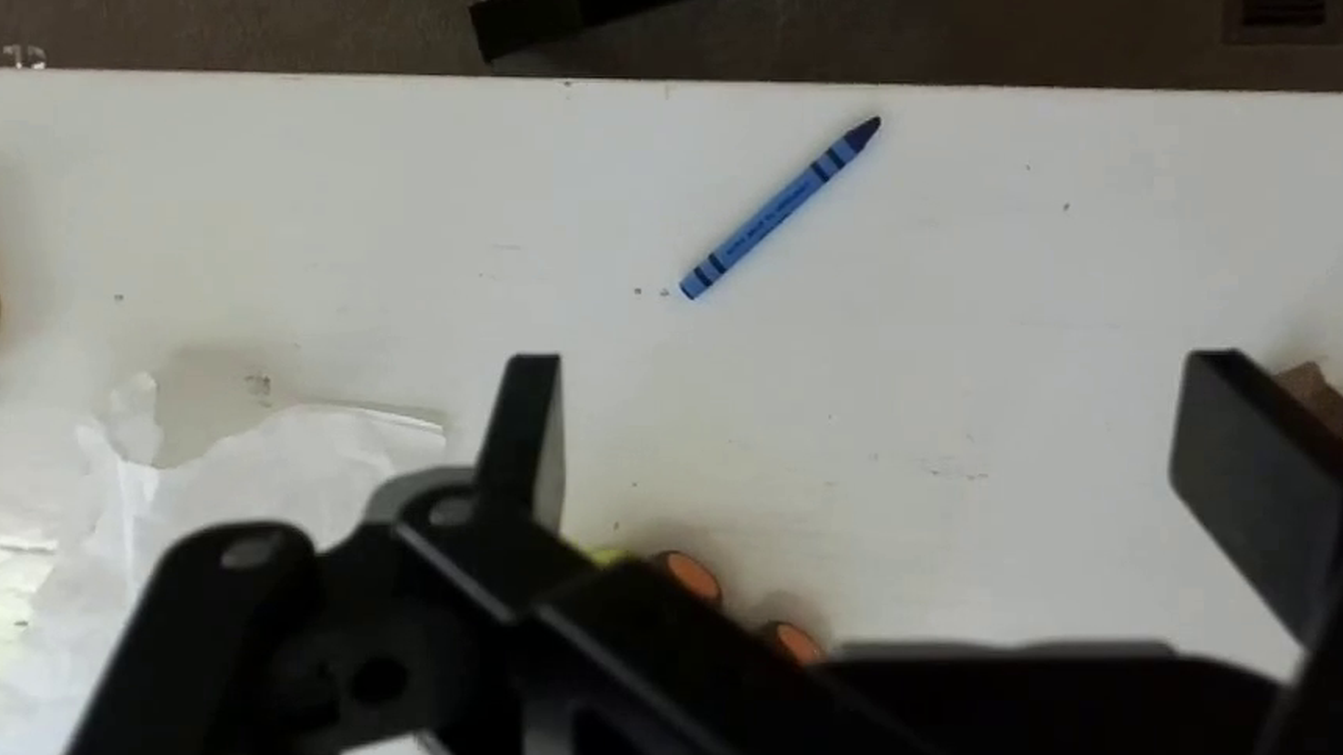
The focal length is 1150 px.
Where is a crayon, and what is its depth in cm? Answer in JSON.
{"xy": [779, 211], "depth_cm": 38.1}
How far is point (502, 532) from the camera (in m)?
0.112
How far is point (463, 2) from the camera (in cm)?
138.1
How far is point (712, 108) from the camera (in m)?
0.388
